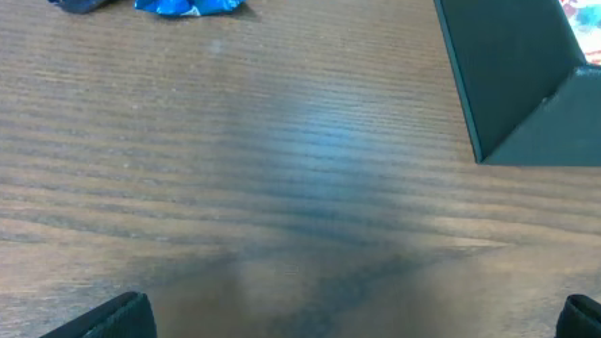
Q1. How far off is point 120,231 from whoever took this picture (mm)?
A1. Roughly 185 millimeters.

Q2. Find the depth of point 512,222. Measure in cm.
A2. Roughly 20.8 centimeters from the viewpoint.

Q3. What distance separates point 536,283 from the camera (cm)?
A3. Close to 19.5 centimeters.

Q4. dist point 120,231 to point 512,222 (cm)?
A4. roughly 17.8 centimeters

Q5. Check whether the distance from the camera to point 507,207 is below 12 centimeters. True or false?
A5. False

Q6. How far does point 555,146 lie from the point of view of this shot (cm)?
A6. Roughly 20.8 centimeters.

